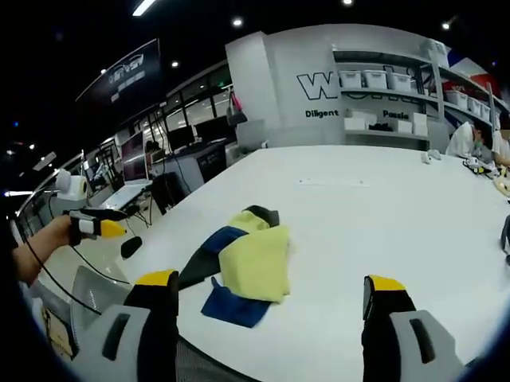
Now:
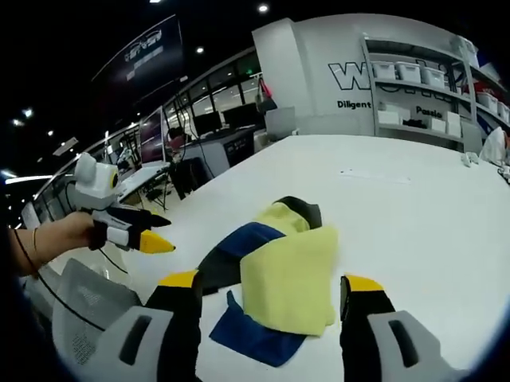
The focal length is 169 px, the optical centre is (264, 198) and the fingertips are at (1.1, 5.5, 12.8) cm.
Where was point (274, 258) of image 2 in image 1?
[241, 250]
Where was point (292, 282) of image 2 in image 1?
[256, 265]
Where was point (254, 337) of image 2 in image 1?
[233, 307]
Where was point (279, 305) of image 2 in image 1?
[248, 282]
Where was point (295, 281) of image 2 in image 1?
[258, 264]
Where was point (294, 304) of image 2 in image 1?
[259, 281]
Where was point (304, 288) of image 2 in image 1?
[265, 269]
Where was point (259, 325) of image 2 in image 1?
[236, 296]
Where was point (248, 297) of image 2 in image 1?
[226, 279]
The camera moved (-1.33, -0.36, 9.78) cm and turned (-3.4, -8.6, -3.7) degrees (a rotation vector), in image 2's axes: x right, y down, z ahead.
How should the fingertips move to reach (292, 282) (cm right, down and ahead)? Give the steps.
In image 1: (256, 265)
Lens distortion: too large to triangulate
Depth ≈ 19.1 cm
Right of the camera ≈ 3.5 cm
Down from the camera ≈ 10.5 cm
From the fingertips = (right, down, depth) − fingertips = (3.5, 10.5, 19.1) − (1.1, 5.5, 12.8) = (2.4, 5.0, 6.3) cm
Between the fingers? no
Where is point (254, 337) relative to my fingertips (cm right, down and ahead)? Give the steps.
In image 1: (233, 307)
Lens distortion: too large to triangulate
Depth ≈ 14.7 cm
Right of the camera ≈ -1.1 cm
Down from the camera ≈ 16.1 cm
From the fingertips = (right, down, depth) − fingertips = (-1.1, 16.1, 14.7) − (1.1, 5.5, 12.8) = (-2.2, 10.6, 1.9) cm
Between the fingers? no
